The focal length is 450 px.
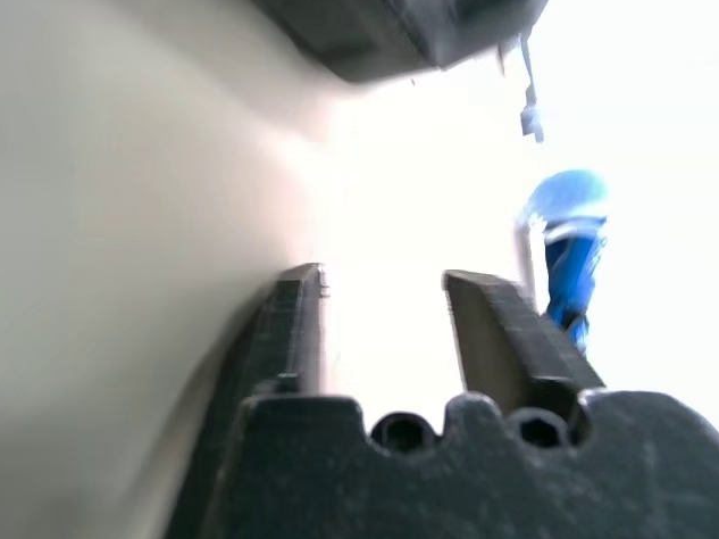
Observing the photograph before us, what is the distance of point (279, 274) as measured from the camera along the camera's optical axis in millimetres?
106

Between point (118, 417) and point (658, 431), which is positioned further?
point (118, 417)

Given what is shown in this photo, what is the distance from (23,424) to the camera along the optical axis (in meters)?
0.07

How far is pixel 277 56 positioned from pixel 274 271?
2.25 inches

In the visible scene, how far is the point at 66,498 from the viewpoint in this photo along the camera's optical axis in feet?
0.23

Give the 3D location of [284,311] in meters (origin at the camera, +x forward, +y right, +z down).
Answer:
(0.080, -0.013, 0.007)

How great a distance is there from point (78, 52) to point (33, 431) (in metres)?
0.06

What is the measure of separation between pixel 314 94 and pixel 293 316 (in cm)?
7.8

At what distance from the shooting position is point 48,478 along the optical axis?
0.07 m

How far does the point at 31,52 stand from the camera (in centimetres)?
6.9

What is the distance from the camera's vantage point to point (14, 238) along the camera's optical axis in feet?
0.21

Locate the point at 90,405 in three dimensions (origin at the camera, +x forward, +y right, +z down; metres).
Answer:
(0.074, -0.045, 0.023)

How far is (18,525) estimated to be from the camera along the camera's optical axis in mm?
66

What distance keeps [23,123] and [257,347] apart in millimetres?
49

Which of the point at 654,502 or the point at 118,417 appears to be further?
the point at 118,417

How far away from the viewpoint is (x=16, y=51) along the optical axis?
6.7 cm

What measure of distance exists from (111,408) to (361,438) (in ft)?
0.15

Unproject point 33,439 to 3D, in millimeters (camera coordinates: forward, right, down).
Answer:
(67, -49, 26)

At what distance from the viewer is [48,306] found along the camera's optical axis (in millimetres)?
69

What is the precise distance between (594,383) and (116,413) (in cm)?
7.8

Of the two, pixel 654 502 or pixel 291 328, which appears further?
pixel 291 328
